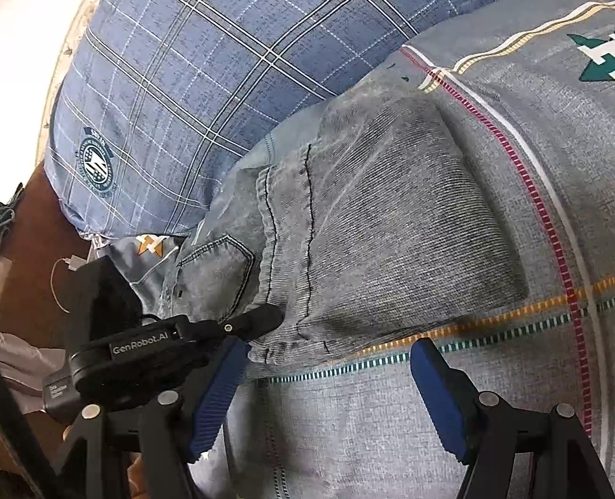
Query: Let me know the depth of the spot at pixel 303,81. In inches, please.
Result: roughly 13.8 in
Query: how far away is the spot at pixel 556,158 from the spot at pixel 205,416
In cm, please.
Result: roughly 20.8 cm
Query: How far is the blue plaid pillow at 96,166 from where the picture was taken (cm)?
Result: roughly 47.7 cm
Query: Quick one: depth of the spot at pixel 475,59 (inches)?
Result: roughly 6.9 in
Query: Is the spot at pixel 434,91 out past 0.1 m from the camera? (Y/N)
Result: Y
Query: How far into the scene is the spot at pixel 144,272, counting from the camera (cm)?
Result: roughly 54.6 cm
